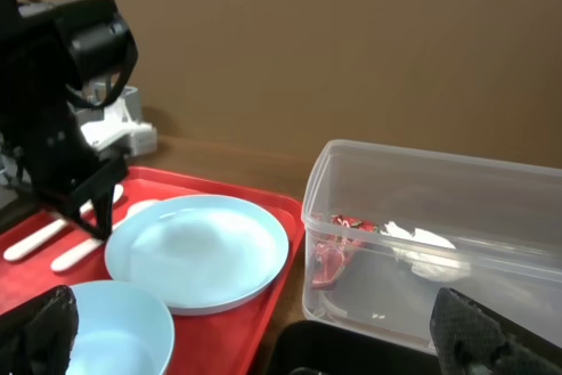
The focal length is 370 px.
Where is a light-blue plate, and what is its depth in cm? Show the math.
Location: (197, 250)
Opposite edges: (105, 255), (286, 255)
Span in pixels = 286 − 105 = 181 px
Actual span ≈ 18.0 cm
Distance from the camera = focal length × actual span / span in pixels = 370 × 18.0 / 181 = 36.8 cm
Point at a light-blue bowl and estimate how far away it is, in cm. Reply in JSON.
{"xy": [124, 340], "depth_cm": 28.4}
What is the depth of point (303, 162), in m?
0.614
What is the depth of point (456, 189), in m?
0.399
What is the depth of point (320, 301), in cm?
32.4
